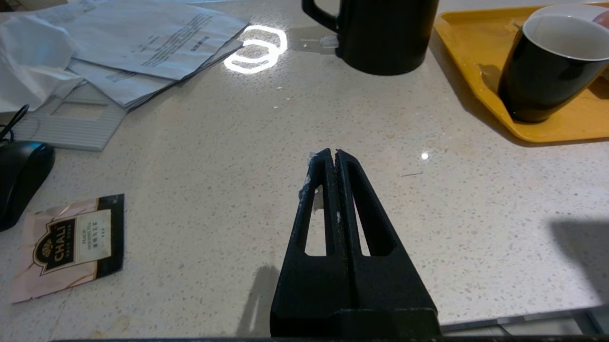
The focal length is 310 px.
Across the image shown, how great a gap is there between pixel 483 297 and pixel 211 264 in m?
0.243

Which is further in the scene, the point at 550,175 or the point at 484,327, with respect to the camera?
the point at 550,175

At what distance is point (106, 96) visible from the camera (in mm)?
425

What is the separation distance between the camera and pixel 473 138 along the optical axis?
36.9cm

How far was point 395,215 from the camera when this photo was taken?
309 millimetres

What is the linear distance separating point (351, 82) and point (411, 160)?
0.154m

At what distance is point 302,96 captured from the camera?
42.2 cm

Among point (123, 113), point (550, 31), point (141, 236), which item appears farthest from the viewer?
point (123, 113)

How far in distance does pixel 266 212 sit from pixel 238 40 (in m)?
0.334

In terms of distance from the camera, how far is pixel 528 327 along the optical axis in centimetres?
26.1

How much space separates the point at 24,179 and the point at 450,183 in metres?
0.462

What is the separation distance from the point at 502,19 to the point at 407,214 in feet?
1.447

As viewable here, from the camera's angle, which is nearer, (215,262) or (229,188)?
(215,262)

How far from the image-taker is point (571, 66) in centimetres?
30.1

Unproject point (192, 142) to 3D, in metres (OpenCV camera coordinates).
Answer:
(-0.136, -0.039, 0.376)

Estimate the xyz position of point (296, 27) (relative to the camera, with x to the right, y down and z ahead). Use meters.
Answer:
(-0.014, -0.255, 0.532)

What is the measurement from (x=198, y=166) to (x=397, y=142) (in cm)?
23.4

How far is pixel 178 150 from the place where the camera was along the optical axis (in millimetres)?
368

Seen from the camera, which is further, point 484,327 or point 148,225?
point 148,225

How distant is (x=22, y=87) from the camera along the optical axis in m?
0.423

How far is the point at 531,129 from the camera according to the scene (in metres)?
0.369

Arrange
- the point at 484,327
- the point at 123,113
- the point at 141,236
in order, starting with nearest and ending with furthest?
1. the point at 484,327
2. the point at 141,236
3. the point at 123,113

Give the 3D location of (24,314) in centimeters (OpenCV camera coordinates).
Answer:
(-24.2, 12.1, 26.5)
